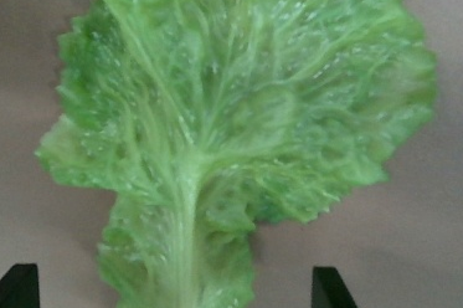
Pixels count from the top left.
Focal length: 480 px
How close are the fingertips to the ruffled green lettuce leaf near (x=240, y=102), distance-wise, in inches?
2.6 inches
